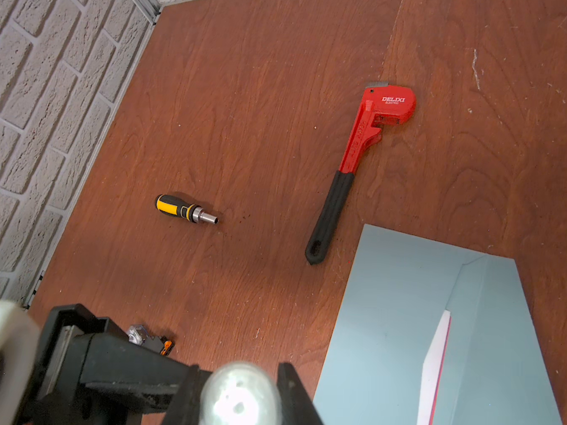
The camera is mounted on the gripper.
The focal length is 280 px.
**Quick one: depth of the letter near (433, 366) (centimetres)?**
~28.2 cm

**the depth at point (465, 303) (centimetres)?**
~29.2 cm

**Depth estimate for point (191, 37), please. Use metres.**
~0.570 m

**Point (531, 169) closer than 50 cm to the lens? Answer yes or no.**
Yes

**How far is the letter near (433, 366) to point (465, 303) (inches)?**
~2.5 in

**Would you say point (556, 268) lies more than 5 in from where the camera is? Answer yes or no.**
Yes

